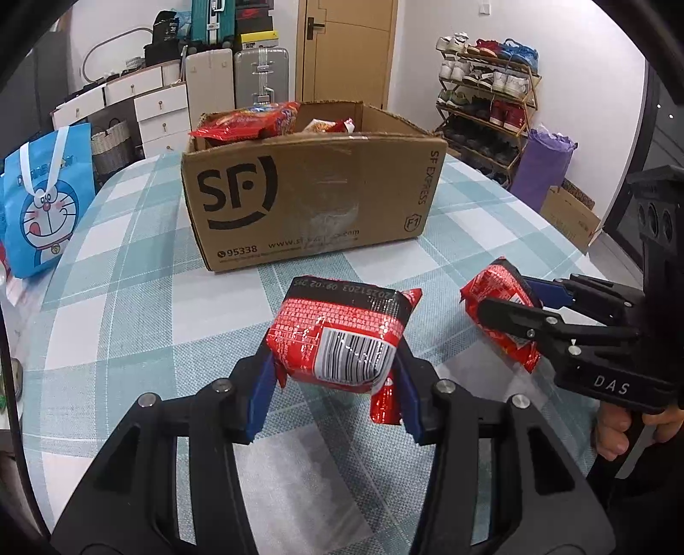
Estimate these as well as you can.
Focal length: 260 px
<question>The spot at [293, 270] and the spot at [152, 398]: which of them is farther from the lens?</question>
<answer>The spot at [293, 270]</answer>
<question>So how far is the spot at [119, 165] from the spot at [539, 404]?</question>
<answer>264 centimeters</answer>
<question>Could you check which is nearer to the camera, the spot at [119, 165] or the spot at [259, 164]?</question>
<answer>The spot at [259, 164]</answer>
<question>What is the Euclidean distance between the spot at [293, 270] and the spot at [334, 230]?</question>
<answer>6 centimeters</answer>
